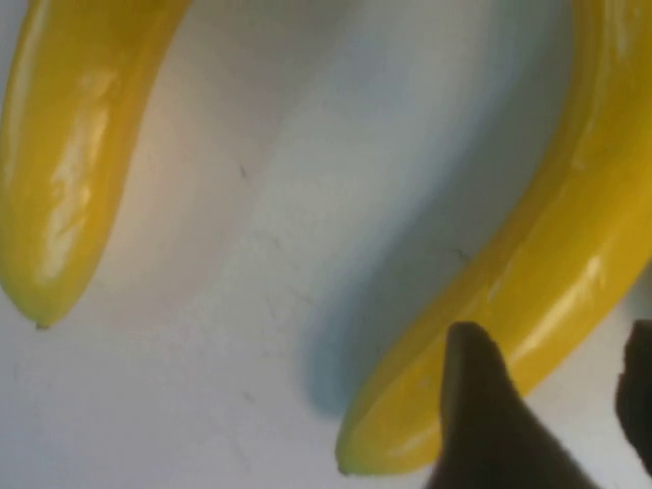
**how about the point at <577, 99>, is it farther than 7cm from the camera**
yep

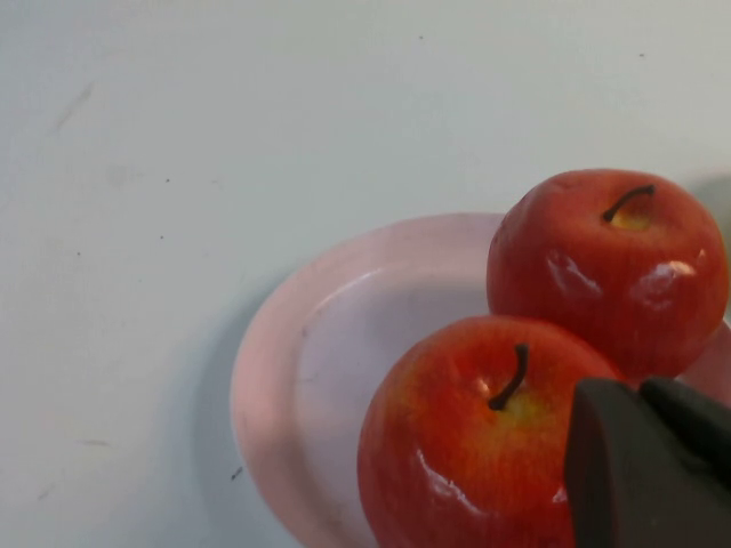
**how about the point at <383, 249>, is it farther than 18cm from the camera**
yep

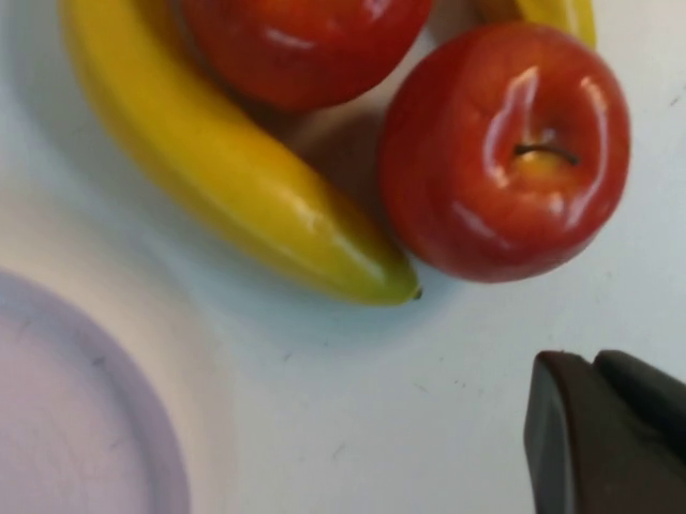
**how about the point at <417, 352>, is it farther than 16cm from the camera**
yep

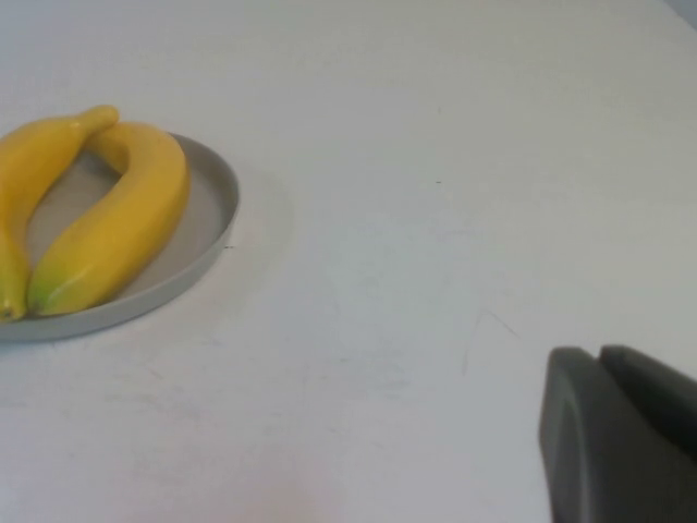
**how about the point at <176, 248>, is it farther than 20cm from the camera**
yep

